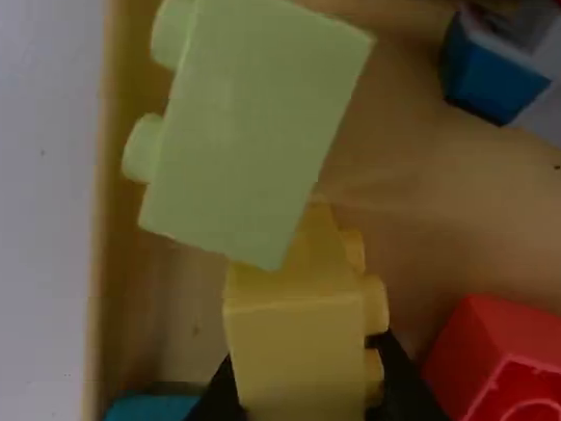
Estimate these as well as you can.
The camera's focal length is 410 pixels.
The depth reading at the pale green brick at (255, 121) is 5 cm.
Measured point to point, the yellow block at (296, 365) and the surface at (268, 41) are 4 cm apart.
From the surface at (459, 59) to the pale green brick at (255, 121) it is 4 cm.
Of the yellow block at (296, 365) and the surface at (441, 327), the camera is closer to the yellow block at (296, 365).
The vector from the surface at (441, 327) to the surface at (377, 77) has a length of 6 cm.
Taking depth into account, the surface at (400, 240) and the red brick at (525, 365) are 3 cm apart.
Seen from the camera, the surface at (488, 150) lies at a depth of 8 cm.
